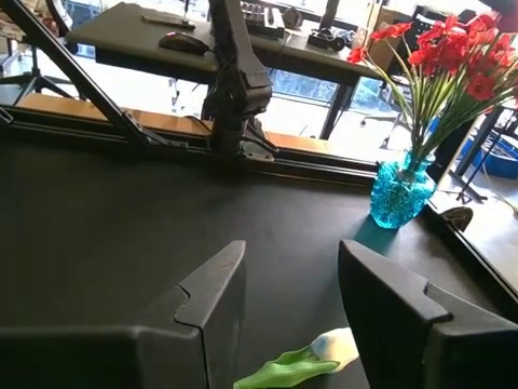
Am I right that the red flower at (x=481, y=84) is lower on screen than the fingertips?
no

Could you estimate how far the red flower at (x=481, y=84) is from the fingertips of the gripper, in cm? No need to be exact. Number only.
40

